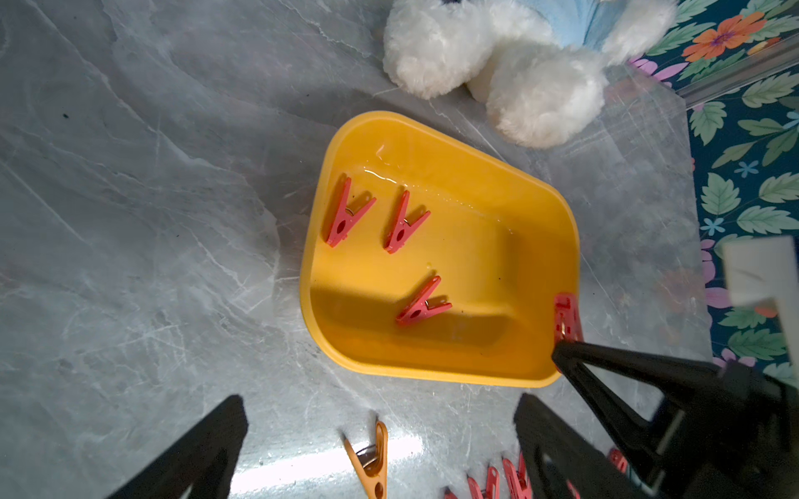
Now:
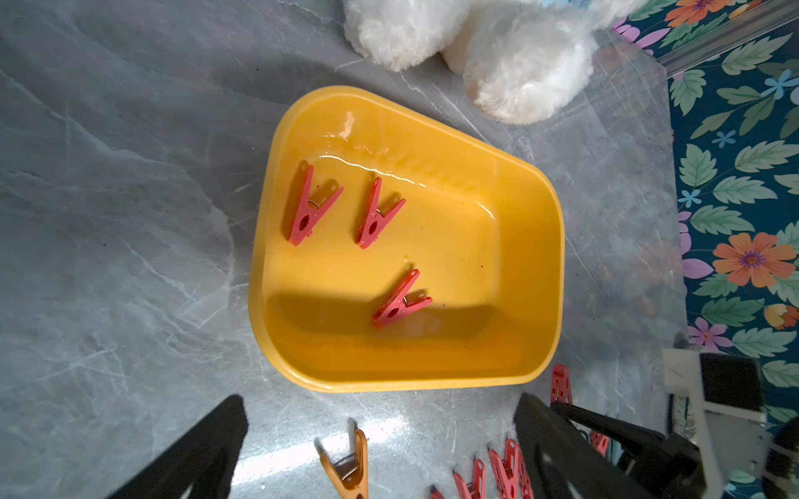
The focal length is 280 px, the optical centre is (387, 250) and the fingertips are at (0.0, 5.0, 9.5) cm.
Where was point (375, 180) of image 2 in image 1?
[404, 193]
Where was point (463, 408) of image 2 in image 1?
[478, 413]
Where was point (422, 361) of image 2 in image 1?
[442, 360]
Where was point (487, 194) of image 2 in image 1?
[506, 211]
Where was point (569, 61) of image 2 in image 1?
[582, 94]
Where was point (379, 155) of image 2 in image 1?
[408, 171]
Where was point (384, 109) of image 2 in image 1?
[416, 131]
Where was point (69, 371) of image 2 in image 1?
[142, 341]
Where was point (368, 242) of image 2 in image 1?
[395, 248]
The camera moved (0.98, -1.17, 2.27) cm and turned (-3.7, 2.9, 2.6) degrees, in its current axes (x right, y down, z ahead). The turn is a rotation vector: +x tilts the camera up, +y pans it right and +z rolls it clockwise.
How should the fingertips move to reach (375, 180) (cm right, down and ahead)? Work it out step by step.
Same point in image 1: (404, 193)
Lens distortion: small
With the camera's turn undone = (404, 193) rotated by (3.7, -2.9, -2.6) degrees = (387, 174)
Disparity in x = 387 - 375 = 12 px
Pixels from centre = 387 - 387 = 0 px
Depth = (focal length · move right - pixels from centre · move ahead) / disparity = (280 · 0.98 - 0 · 2.27) / 12 = (274.4 - 0) / 12 = 274.4 / 12 = 22.9 cm
Right of the camera ≈ -0.9 cm
Down from the camera ≈ -5.3 cm
From the fingertips = (right, down, depth) - fingertips = (-0.9, -5.3, 22.9) - (0.0, 5.0, 9.5) = (-0.9, -10.3, 13.4) cm
If I closed now, would that point be between the fingertips? no
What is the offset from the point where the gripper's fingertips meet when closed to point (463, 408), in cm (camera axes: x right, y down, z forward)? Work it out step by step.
Same point in image 1: (478, 413)
Lens distortion: small
With the camera's turn undone = (478, 413) rotated by (3.7, -2.9, -2.6) degrees = (466, 384)
Disparity in y = 384 - 408 = -24 px
Pixels from centre = 384 - 250 = 134 px
Depth = (focal length · move down - pixels from centre · move ahead) / disparity = (280 · (-1.17) - 134 · 2.27) / (-24) = (-327.6 - 304.18) / (-24) = -631.78 / (-24) = 26.3 cm
Right of the camera ≈ 7.2 cm
Down from the camera ≈ 13.9 cm
From the fingertips = (right, down, depth) - fingertips = (7.2, 13.9, 26.3) - (0.0, 5.0, 9.5) = (7.2, 8.9, 16.8) cm
If I closed now, would that point be between the fingertips? no
